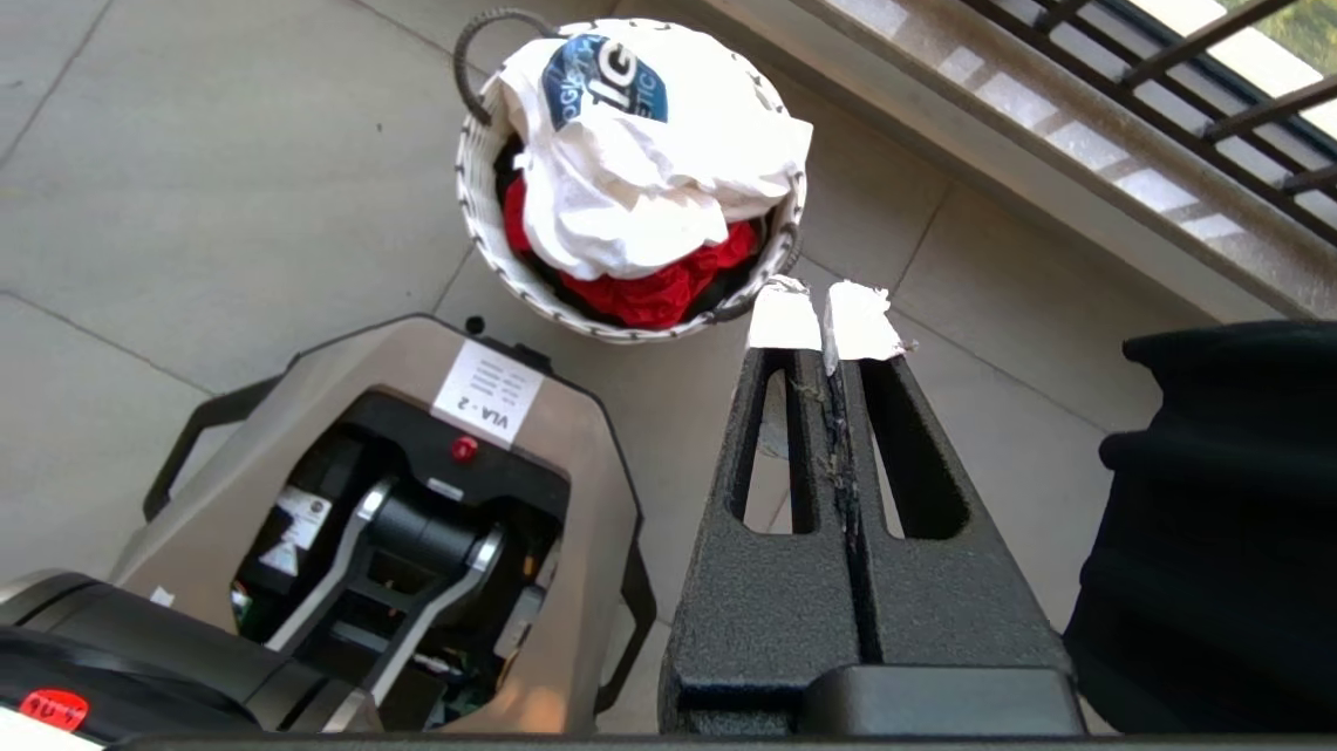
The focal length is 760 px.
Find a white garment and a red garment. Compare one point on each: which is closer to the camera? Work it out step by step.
White garment: at (642, 184), depth ≈ 76.8 cm
Red garment: at (648, 301), depth ≈ 84.9 cm
Compare the depths: 76.8 < 84.9
Closer to the camera: white garment
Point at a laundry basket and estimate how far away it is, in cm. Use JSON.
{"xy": [486, 131], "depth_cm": 87.6}
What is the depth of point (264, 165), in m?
1.17
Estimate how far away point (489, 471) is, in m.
0.94
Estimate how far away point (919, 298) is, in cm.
130.0
